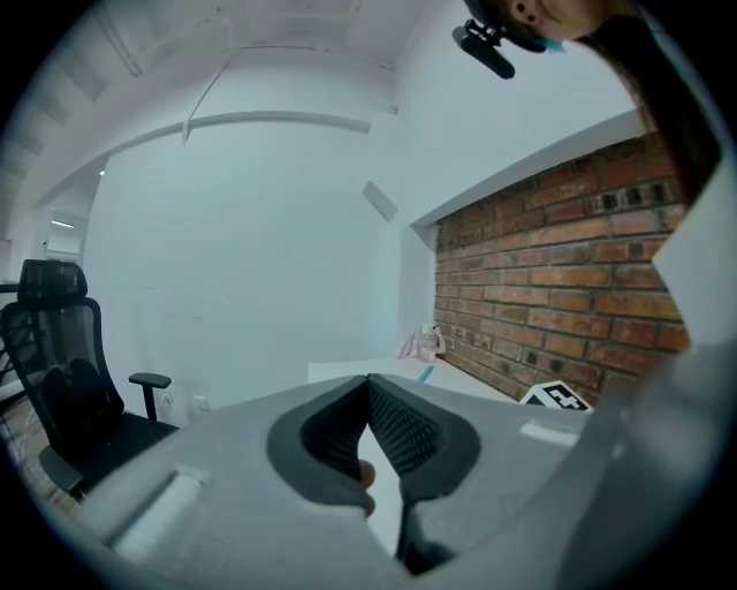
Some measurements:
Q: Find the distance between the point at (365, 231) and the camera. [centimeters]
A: Close to 92.1 centimetres.
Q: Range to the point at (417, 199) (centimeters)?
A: It's 73.9 centimetres away.
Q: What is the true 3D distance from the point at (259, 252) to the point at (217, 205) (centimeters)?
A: I get 37.6 centimetres.
